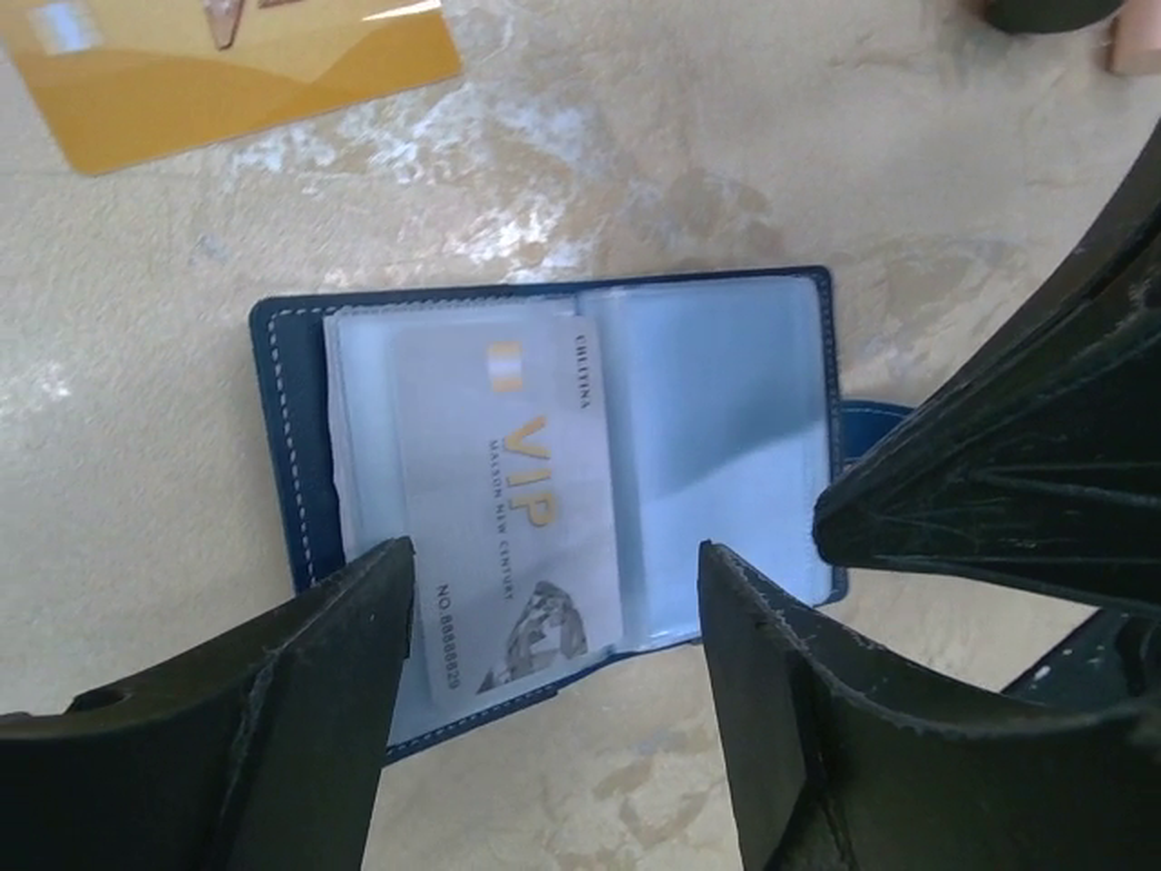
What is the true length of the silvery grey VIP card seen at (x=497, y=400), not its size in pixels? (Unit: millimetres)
Measured end to end, the silvery grey VIP card seen at (x=497, y=400) is approximately 87 mm.
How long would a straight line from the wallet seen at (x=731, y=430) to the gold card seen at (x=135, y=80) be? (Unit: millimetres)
Measured point to point, the wallet seen at (x=731, y=430) and the gold card seen at (x=135, y=80) are 157 mm apart.
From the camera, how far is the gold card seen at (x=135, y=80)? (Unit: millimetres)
In camera coordinates, the gold card seen at (x=135, y=80) has a depth of 141 mm.
